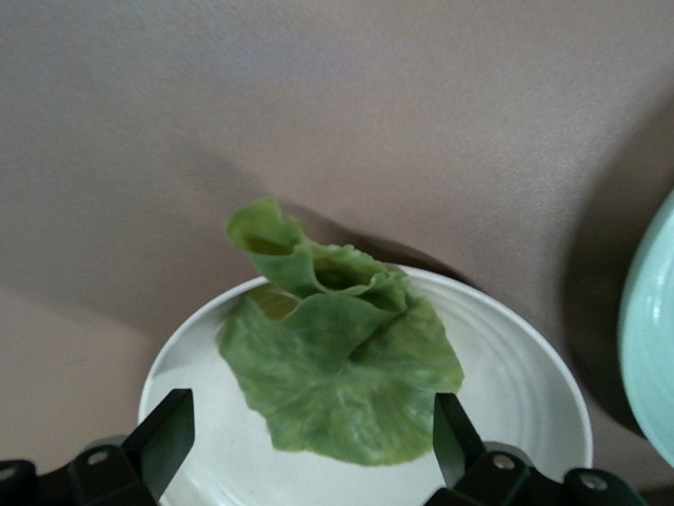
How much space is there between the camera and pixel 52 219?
0.178 metres

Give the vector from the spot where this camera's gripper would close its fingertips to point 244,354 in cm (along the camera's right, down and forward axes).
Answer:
(-3.1, -2.1, 1.1)

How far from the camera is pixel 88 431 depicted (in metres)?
0.220

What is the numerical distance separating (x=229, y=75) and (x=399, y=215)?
8.4 cm

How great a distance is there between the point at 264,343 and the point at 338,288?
4.6cm

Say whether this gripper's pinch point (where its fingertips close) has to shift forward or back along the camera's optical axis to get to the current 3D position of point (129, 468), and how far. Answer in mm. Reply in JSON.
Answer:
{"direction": "back", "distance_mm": 65}

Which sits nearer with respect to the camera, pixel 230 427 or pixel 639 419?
pixel 639 419

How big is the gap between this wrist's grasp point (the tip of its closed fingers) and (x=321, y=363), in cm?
1.9

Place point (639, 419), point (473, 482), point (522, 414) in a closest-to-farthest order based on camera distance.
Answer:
point (473, 482) → point (639, 419) → point (522, 414)

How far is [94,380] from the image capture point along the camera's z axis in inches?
8.17

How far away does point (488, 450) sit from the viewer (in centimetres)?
11.2

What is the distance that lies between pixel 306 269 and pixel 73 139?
11.6cm

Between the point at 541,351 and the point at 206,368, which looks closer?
the point at 541,351

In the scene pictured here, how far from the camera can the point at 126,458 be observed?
0.106m

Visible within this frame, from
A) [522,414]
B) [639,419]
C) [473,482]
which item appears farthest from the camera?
[522,414]

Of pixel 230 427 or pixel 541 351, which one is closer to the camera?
pixel 541 351

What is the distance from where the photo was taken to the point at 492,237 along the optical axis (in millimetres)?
164

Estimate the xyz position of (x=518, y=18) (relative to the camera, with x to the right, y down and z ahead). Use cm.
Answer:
(6.0, -8.1, 13.7)

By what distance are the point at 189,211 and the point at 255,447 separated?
121 millimetres

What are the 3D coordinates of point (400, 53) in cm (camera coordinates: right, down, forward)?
(2.1, -7.2, 14.4)

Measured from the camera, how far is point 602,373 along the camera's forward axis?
18.1 centimetres

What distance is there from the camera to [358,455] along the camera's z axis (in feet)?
0.632

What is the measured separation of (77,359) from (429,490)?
0.189 meters

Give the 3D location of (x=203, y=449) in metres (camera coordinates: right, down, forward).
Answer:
(-0.067, 0.095, 0.200)

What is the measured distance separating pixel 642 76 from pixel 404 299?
0.113 m

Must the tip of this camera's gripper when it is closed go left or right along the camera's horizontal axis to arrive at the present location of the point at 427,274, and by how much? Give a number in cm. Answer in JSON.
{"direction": "right", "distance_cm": 4.1}

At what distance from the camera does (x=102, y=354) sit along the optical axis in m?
0.201
